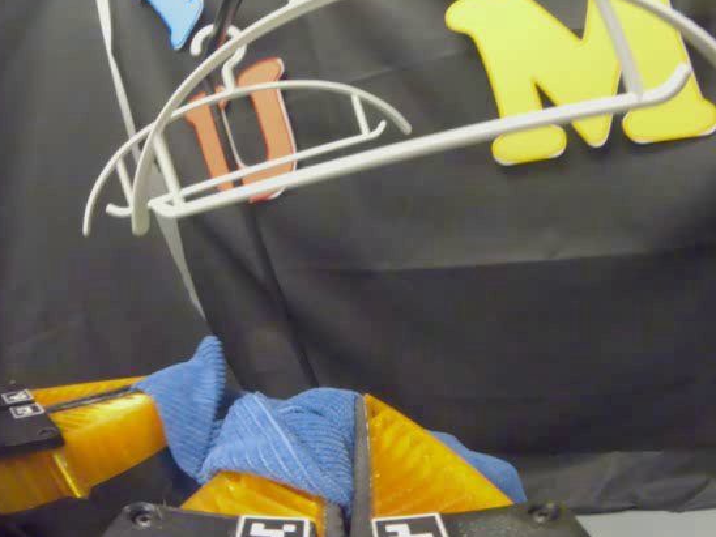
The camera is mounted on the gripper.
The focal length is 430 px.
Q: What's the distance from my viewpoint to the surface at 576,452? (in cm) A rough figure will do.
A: 74 cm
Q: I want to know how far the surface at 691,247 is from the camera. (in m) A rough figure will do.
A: 0.48 m
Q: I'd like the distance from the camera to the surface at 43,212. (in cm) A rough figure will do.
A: 81 cm
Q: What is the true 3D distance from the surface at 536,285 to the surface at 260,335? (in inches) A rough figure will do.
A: 28 in
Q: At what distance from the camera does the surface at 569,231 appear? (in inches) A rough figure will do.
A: 22 in
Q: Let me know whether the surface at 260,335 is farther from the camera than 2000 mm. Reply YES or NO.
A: NO
